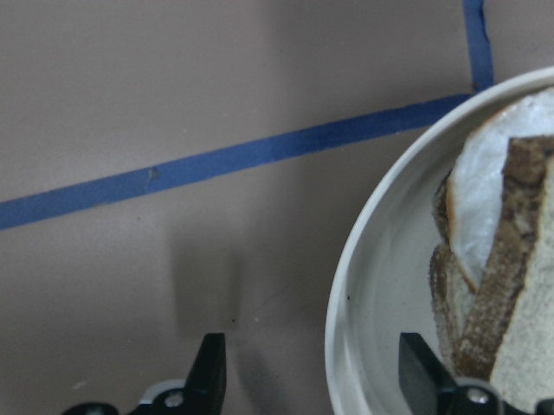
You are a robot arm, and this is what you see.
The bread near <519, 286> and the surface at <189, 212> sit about 0.12 metres from each other.
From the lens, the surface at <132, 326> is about 0.16 metres away.
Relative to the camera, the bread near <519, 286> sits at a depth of 0.13 metres.
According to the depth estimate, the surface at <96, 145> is 0.15 metres from the camera.
